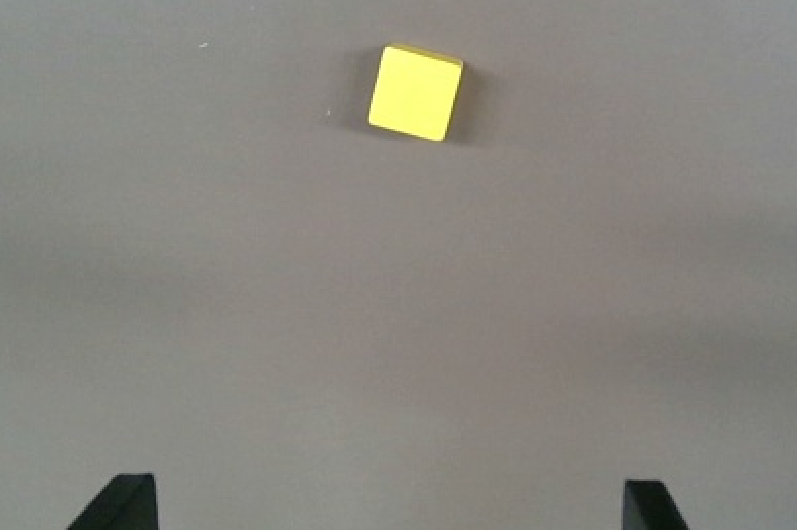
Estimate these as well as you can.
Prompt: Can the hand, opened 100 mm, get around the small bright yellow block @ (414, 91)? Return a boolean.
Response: true

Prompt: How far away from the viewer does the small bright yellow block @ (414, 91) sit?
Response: about 0.495 m

